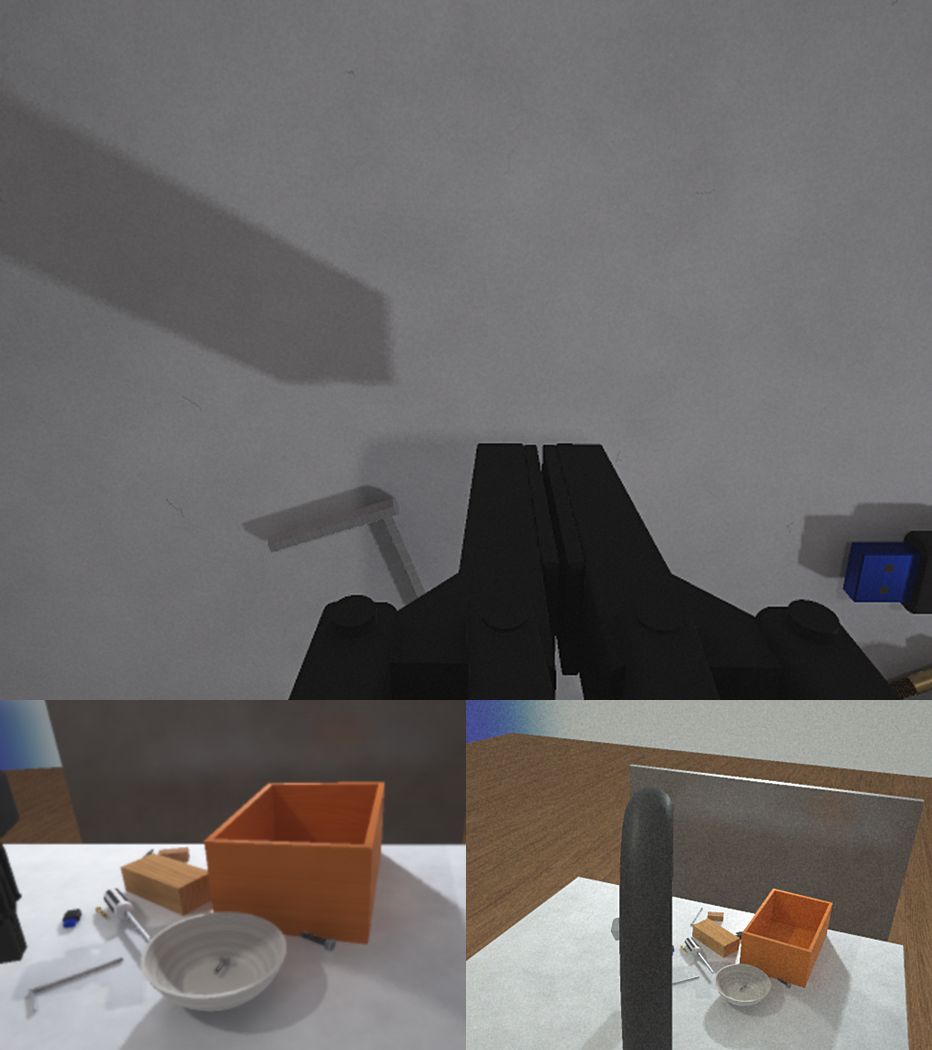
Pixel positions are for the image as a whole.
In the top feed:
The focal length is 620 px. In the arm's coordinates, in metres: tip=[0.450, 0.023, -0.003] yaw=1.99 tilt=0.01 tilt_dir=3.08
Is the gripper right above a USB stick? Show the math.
USB stick: pixel (893, 572)
Where the gripper would land: (528, 435)
Gap right in the picture: about 0.076 m
Gap up in the picture: about -0.027 m
Picture right, in the arm's axes = (cos(yaw), sin(yaw)) = (cos(1.99), sin(1.99)) = (-0.407, 0.913)
Picture up, in the arm's axes = (-sin(yaw), cos(yaw)) = (-0.913, -0.407)
Move = gap right * picture right + gap up * picture up = 0.076 * (-0.407, 0.913) + (-0.027) * (-0.913, -0.407) = (-0.006, 0.080) m
Goal = tip + move = (0.450, 0.023) + (-0.006, 0.080) = (0.444, 0.103) m
Length of the move = sqrt((-0.006)^2 + 0.080^2) = 0.080 m
Lined up (within 0.02 m)? 0.080 >= 0.02, so no
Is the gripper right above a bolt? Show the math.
Bolt: pixel (913, 684)
Where the gripper would land: (528, 435)
Gap right in the picture: about 0.087 m
Gap up in the picture: about -0.058 m
Picture right, in the arm's axes = (cos(yaw), sin(yaw)) = (cos(1.99), sin(1.99)) = (-0.407, 0.913)
Picture up, in the arm's axes = (-sin(yaw), cos(yaw)) = (-0.913, -0.407)
Move = gap right * picture right + gap up * picture up = 0.087 * (-0.407, 0.913) + (-0.058) * (-0.913, -0.407) = (0.018, 0.103) m
Goal = tip + move = (0.450, 0.023) + (0.018, 0.103) = (0.468, 0.126) m
Length of the move = sqrt(0.018^2 + 0.103^2) = 0.105 m
Lined up (within 0.02 m)? 0.105 >= 0.02, so no
